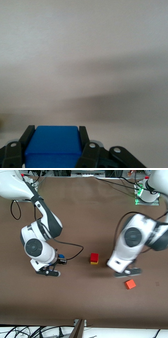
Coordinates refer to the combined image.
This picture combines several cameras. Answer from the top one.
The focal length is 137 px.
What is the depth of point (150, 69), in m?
0.27
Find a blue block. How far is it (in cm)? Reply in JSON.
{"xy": [53, 143], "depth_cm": 12.7}
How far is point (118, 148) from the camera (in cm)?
10.7
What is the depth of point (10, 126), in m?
0.33
